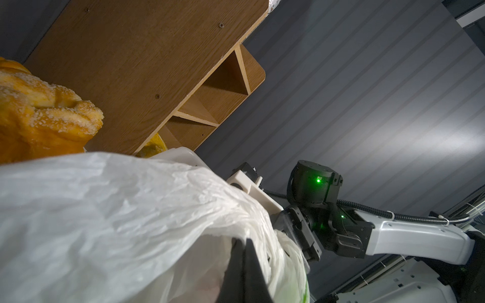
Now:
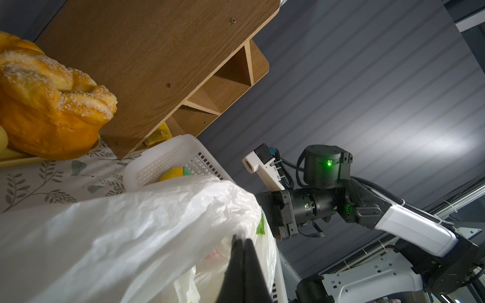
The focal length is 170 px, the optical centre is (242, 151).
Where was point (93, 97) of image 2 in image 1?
[73, 112]
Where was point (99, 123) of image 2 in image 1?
[81, 139]
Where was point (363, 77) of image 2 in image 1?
[363, 78]
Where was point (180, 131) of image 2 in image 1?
[177, 145]
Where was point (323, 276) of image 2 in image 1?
[338, 295]
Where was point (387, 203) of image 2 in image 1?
moved
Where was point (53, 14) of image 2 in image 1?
[41, 34]
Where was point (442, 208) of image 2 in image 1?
[465, 212]
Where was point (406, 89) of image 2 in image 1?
[410, 87]
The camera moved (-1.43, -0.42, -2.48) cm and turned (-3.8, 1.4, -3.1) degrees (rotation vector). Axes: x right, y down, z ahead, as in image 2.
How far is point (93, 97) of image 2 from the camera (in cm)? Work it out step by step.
Same point in image 1: (73, 112)
Lens distortion: small
With the camera's turn undone = (73, 112) rotated by (3.8, -1.4, 3.1) degrees = (64, 89)
Shift in x = 64 - 93 = -29 px
Pixels from centre = 64 - 242 = -178 px
Depth = (focal length * move right - pixels from centre * move ahead) / shift = (170 * (-1.43) - (-178) * (-2.48)) / (-29) = (-243.1 - 441.44) / (-29) = -684.54 / (-29) = 23.6 cm
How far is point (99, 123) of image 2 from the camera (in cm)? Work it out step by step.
Same point in image 1: (81, 139)
Lens distortion: small
With the camera's turn undone = (81, 139) rotated by (3.8, -1.4, 3.1) degrees = (73, 118)
Shift in x = 73 - 99 = -26 px
Pixels from centre = 73 - 242 = -169 px
Depth = (focal length * move right - pixels from centre * move ahead) / shift = (170 * (-1.43) - (-169) * (-2.48)) / (-26) = (-243.1 - 419.12) / (-26) = -662.22 / (-26) = 25.5 cm
